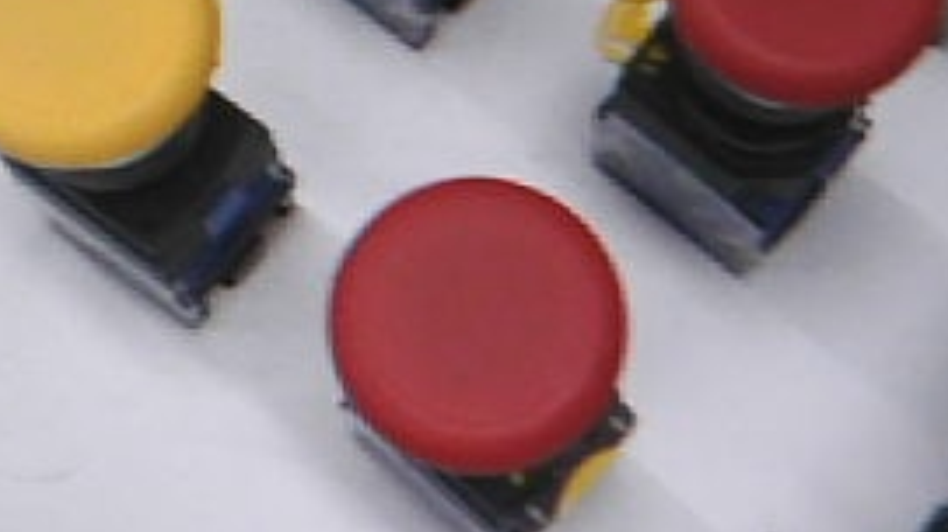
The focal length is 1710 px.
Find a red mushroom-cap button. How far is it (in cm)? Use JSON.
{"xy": [474, 295], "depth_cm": 21.7}
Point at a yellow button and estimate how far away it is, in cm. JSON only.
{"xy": [71, 5], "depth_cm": 22.4}
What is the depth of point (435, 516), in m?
0.28
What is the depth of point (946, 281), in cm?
29.6
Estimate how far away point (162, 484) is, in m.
0.29
